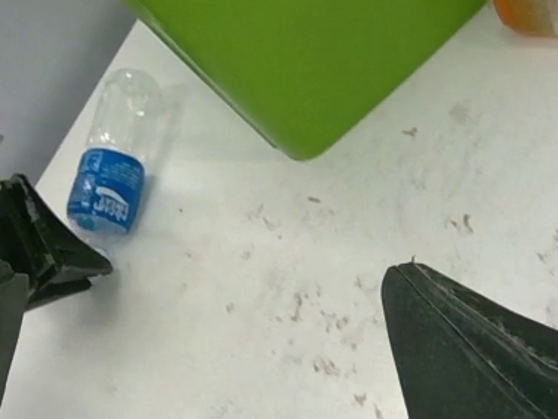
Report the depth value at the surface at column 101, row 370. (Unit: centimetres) 55.0 centimetres
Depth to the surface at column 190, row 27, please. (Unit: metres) 0.415 metres
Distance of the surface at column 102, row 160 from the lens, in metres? 0.613 metres
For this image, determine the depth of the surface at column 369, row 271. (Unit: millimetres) 468 millimetres
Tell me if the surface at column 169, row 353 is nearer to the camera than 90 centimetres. yes
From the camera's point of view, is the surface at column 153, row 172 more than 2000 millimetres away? no
